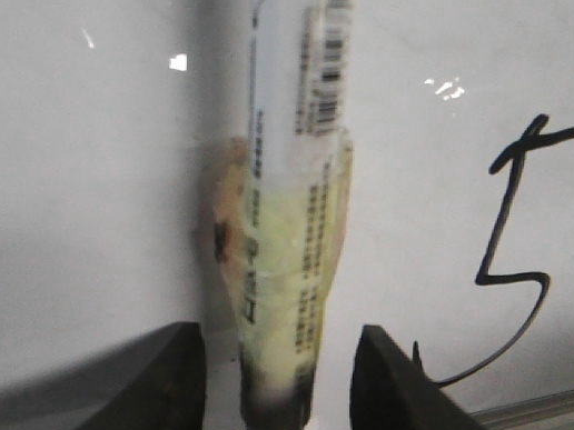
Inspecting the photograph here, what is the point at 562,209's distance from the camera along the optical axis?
0.161 m

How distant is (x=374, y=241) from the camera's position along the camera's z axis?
0.139 m

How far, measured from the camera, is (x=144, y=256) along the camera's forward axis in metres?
0.116

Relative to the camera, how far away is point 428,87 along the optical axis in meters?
0.126

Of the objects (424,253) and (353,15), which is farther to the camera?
(424,253)

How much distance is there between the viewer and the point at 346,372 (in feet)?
0.508

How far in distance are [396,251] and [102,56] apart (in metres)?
0.085

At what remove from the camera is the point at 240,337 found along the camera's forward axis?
108mm

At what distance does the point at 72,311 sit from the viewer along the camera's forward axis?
0.116 m

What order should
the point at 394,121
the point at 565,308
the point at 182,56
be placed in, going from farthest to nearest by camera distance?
the point at 565,308
the point at 394,121
the point at 182,56

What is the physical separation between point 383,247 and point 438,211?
18 mm

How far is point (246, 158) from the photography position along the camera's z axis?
10.5 centimetres

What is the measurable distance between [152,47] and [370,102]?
4.9 centimetres

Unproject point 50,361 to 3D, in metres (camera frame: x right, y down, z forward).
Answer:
(-0.051, 0.031, 0.119)

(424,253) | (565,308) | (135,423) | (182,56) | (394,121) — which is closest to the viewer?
(135,423)

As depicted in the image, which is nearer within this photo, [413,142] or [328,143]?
[328,143]

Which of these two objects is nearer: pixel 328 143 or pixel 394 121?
pixel 328 143

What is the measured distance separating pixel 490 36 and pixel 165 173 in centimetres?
8.0

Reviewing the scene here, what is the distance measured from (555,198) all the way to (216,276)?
100mm

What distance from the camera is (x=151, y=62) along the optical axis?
0.101 metres

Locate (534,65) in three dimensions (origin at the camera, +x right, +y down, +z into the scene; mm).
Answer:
(61, -37, 136)

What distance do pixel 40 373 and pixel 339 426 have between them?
0.086 metres

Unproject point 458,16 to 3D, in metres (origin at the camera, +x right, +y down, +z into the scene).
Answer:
(0.038, -0.044, 0.122)
